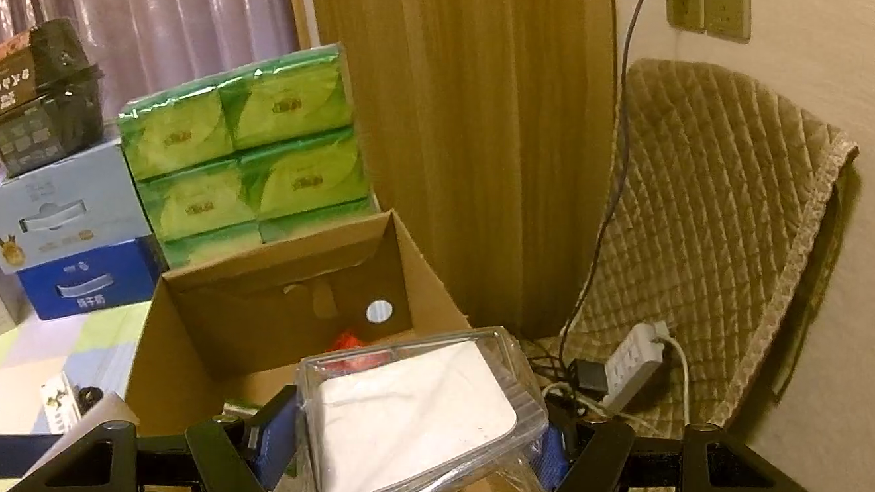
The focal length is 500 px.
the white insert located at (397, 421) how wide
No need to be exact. approximately 5 cm
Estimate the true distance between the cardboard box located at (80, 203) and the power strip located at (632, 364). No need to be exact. approximately 79 cm
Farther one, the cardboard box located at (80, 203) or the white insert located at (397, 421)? the cardboard box
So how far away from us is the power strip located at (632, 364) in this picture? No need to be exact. approximately 67 cm
